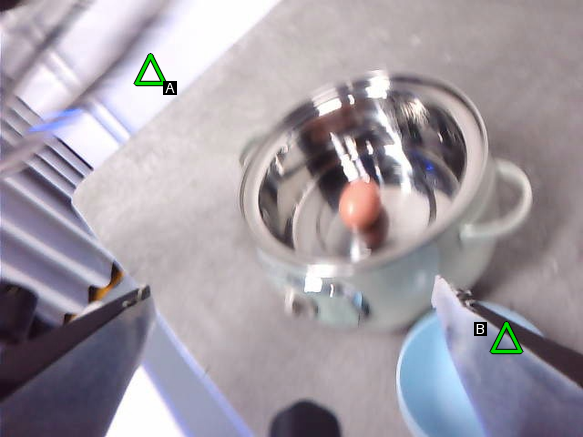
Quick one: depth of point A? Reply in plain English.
In this image, the depth of point A is roughly 54.4 inches.
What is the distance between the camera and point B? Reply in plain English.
The camera is separated from point B by 3.8 inches.
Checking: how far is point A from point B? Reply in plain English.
The distance from point A to point B is 58.6 inches.
